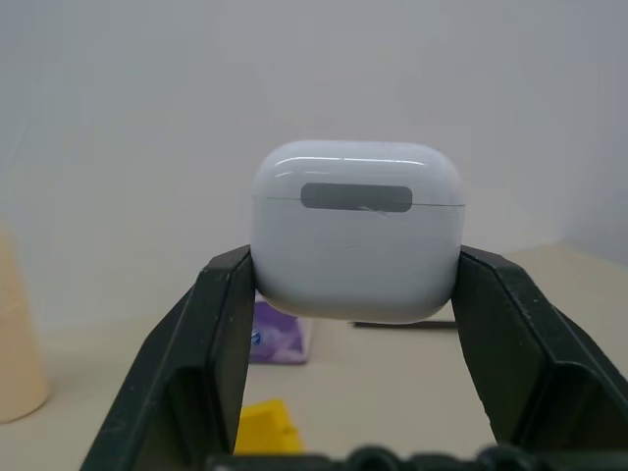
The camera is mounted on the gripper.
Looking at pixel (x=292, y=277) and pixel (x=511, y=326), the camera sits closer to pixel (x=511, y=326).
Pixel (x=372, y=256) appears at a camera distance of 0.087 m.
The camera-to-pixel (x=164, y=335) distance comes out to 0.064 m.
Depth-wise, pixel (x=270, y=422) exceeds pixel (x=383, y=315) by 0.167 m.
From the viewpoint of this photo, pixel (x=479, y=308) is 0.080 m away.
